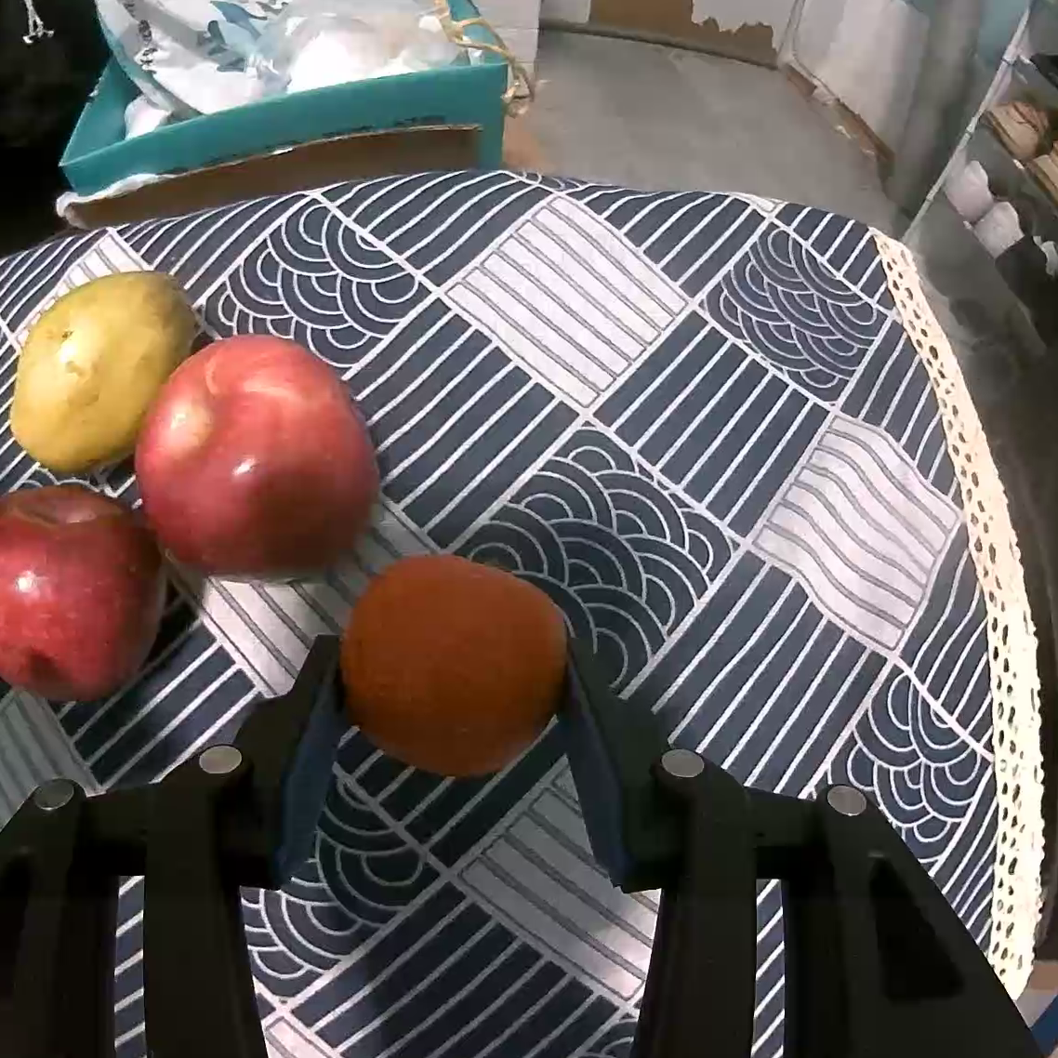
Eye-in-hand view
### Which vertical edge of the frame is the closest one to the matte yellow pear, left or right?
left

### If you stuck a marker halfway between the dark orange fruit at [451, 649] and the matte yellow pear, which side of the marker would the dark orange fruit at [451, 649] be on, left or right?
right

### A curtain is lowered over the photo from its top edge. Which of the dark orange fruit at [451, 649] or the matte yellow pear gets covered first?
the matte yellow pear

### If something moved straight from the lens to each object at the same pace, which trip, to the matte yellow pear or the dark orange fruit at [451, 649], would be slower?
the matte yellow pear

